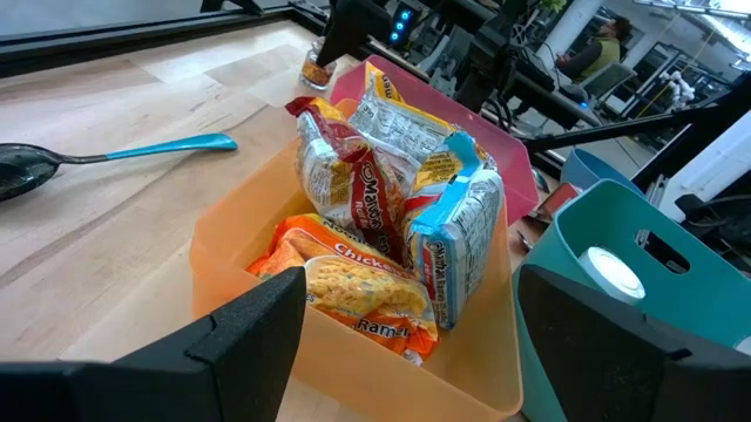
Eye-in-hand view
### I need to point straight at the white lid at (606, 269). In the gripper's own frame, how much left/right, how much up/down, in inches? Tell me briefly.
Move the gripper 5.6in right and 2.6in down.

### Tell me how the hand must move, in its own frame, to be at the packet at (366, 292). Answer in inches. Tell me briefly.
You'd move 0.7in left, 2.4in down and 3.6in forward.

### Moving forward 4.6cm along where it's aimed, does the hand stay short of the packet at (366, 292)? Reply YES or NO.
YES

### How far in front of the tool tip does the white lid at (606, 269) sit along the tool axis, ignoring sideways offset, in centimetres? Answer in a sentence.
In the pointing direction, the distance still to close between the jaws and the white lid at (606, 269) is 13.0cm.

